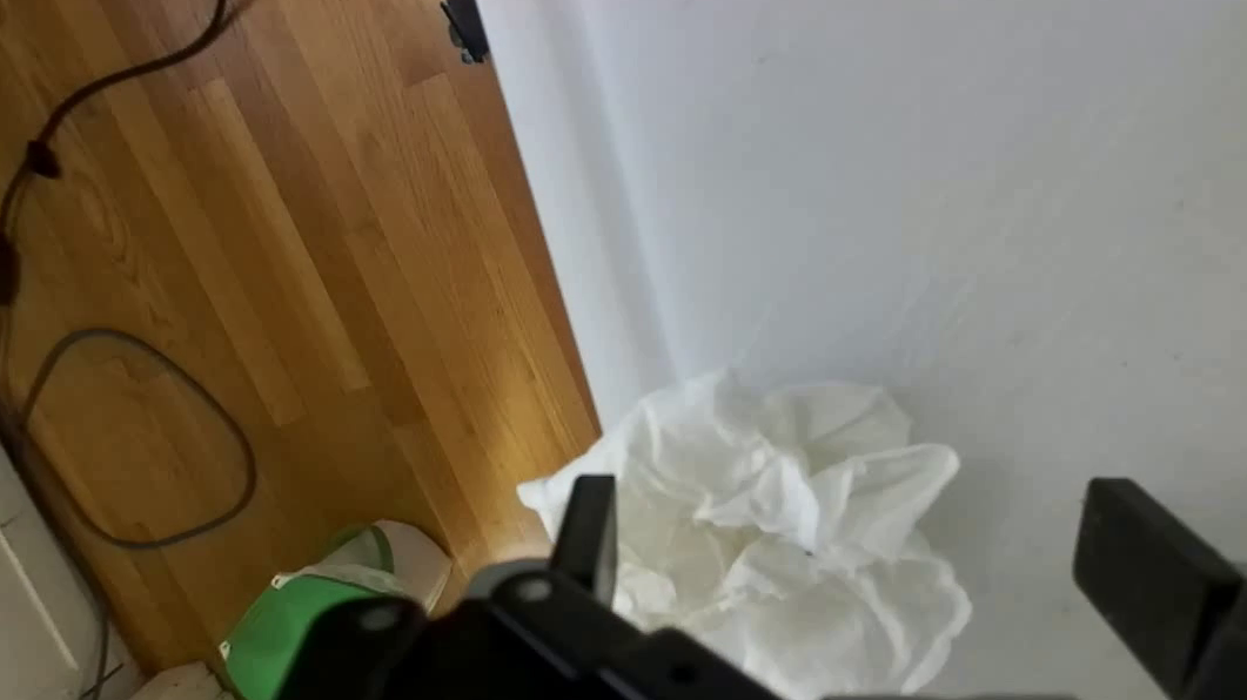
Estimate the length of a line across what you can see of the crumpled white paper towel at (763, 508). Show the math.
True size ≈ 9.1 cm
Endpoints: (607, 431), (971, 611)
Apparent size = √((971 - 607)² + (611 - 431)²) = 406 px
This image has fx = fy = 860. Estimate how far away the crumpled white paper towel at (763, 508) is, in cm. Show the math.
Distance from the camera = focal length · true size / apparent size = 860 · 9.1 / 406 = 19.3 cm
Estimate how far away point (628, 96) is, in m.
0.184
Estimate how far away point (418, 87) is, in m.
1.156
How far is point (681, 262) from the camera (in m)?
0.193
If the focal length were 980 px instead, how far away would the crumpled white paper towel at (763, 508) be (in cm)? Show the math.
Distance from the camera = focal length · true size / apparent size = 980 · 9.1 / 406 = 22.0 cm
